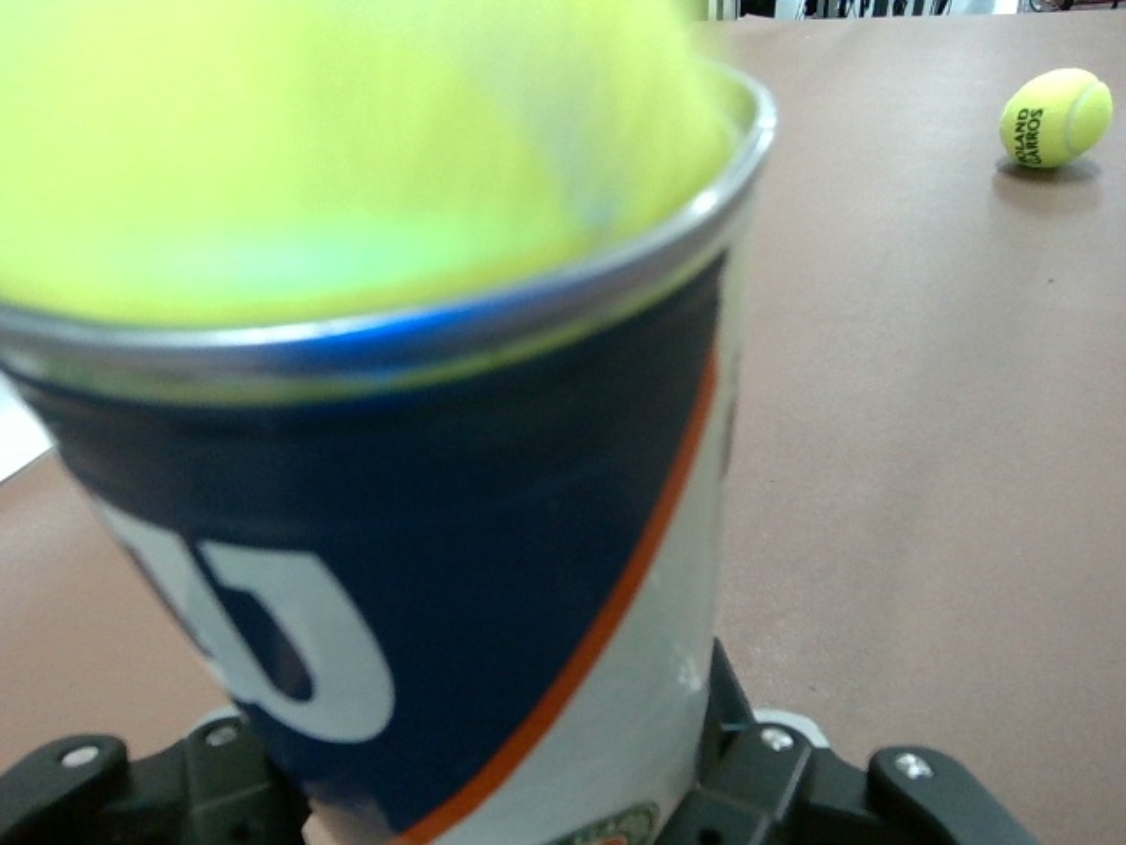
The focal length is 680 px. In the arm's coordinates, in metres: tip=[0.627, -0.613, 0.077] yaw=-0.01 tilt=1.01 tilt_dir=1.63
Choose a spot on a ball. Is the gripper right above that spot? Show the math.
Ball: pixel (352, 141)
Going straight down, the gripper lands at: (525, 688)
Error right in the picture: about 0.001 m
Error up in the picture: about -0.010 m, ignoring height (the point only appears above the landing spot because of the viewpoint)
Picture right, in the arm's axes = (cos(yaw), sin(yaw)) = (cos(-0.01), sin(-0.01)) = (1.000, -0.010)
Picture up, in the arm's axes = (-sin(yaw), cos(yaw)) = (0.010, 1.000)
Move = error right * picture right + error up * picture up = 0.001 * (1.000, -0.010) + (-0.010) * (0.010, 1.000) = (0.001, -0.010) m
Goal = tip + move = (0.627, -0.613) + (0.001, -0.010) = (0.628, -0.623) m
Length of the move = sqrt(0.001^2 + (-0.010)^2) = 0.010 m
Lined up (within 0.02 m)? 0.010 < 0.02, so yes
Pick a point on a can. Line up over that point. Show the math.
Can: pixel (495, 529)
Going straight down, the gripper lands at: (525, 688)
Error right in the picture: about 0.014 m, ignoring height (the point only appears left of the landing spot because of the viewpoint)
Error up in the picture: about -0.044 m, ignoring height (the point only appears above the landing spot because of the viewpoint)
Picture right, in the arm's axes = (cos(yaw), sin(yaw)) = (cos(-0.01), sin(-0.01)) = (1.000, -0.010)
Picture up, in the arm's axes = (-sin(yaw), cos(yaw)) = (0.010, 1.000)
Move = error right * picture right + error up * picture up = 0.014 * (1.000, -0.010) + (-0.044) * (0.010, 1.000) = (0.014, -0.044) m
Goal = tip + move = (0.627, -0.613) + (0.014, -0.044) = (0.641, -0.657) m
Length of the move = sqrt(0.014^2 + (-0.044)^2) = 0.046 m
Lined up already (within 0.02 m)? 0.046 >= 0.02, so no
